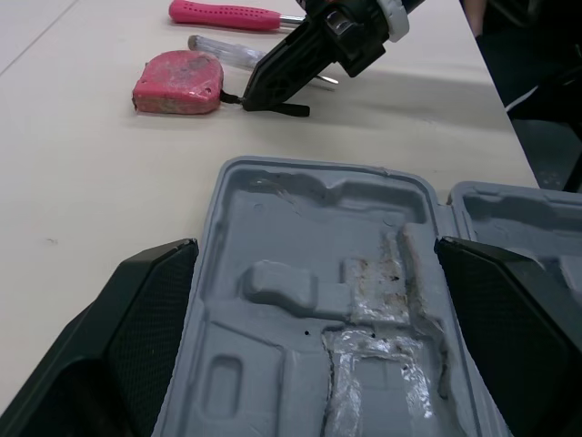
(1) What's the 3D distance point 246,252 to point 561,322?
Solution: 5.7 in
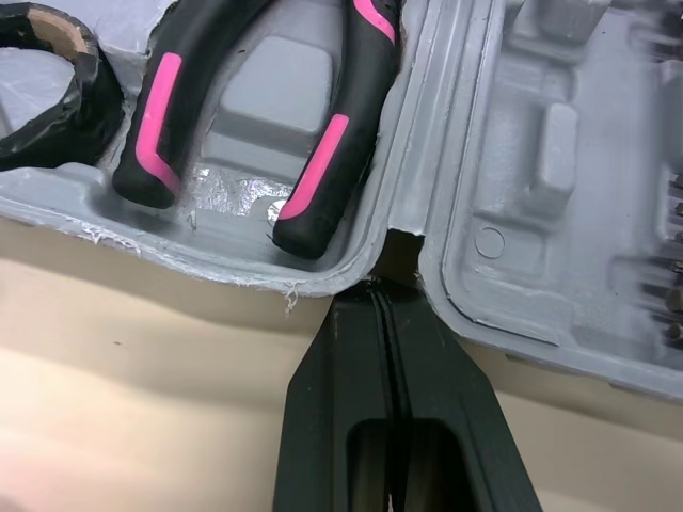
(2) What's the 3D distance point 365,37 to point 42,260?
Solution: 3.7 in
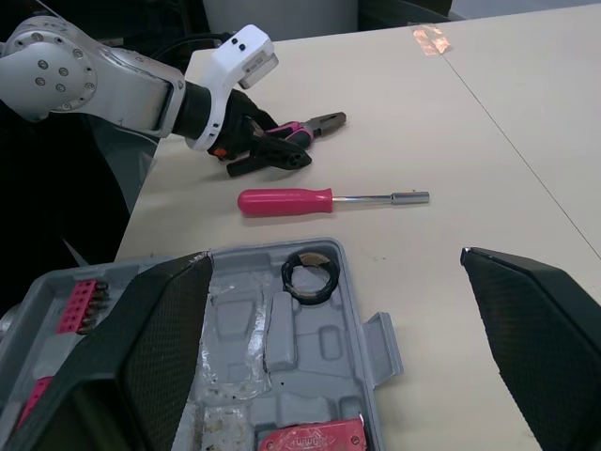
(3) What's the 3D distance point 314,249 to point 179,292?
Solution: 9.0 in
